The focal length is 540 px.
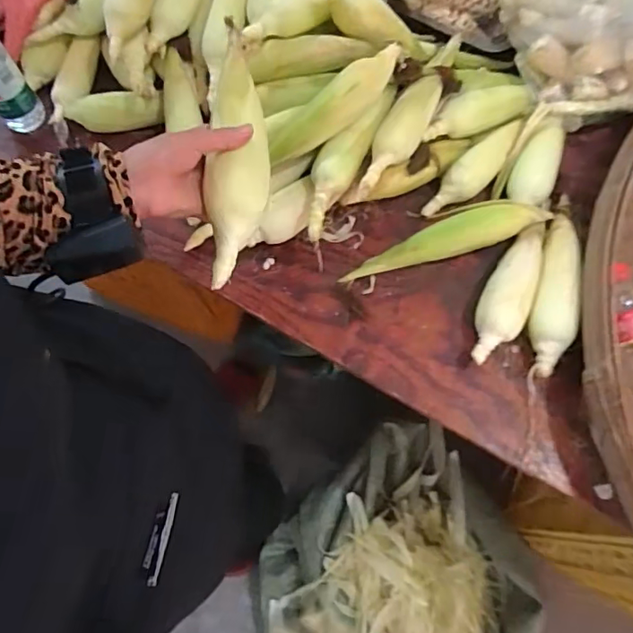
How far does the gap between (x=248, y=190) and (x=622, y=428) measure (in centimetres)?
46.4

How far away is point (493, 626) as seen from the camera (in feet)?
3.386

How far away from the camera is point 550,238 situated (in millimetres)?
716

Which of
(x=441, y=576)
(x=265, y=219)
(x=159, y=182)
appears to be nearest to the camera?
(x=159, y=182)

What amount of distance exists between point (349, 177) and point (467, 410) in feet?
1.100

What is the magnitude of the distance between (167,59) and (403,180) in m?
0.391

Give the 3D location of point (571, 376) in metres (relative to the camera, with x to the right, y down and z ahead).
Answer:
(0.320, 0.074, 0.698)

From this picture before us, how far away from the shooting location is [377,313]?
2.378 ft

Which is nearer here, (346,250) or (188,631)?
(346,250)

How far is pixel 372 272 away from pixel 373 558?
23.58 inches

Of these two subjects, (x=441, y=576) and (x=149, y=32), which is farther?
(x=441, y=576)

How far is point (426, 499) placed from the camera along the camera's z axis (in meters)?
1.106

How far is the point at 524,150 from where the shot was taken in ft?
2.491

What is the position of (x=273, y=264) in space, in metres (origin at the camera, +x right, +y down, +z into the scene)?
(-0.060, -0.072, 0.747)

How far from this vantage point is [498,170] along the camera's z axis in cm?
75.0

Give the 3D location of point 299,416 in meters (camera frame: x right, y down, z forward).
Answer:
(-0.046, 0.266, 1.452)

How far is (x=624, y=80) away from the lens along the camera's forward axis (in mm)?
745

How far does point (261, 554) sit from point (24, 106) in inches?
37.66

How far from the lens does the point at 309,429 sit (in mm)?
1461

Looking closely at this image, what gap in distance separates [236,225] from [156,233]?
355 millimetres

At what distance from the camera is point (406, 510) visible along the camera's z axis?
1088 mm

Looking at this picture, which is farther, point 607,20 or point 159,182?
point 607,20

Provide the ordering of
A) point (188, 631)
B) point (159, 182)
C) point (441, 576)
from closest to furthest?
point (159, 182), point (441, 576), point (188, 631)
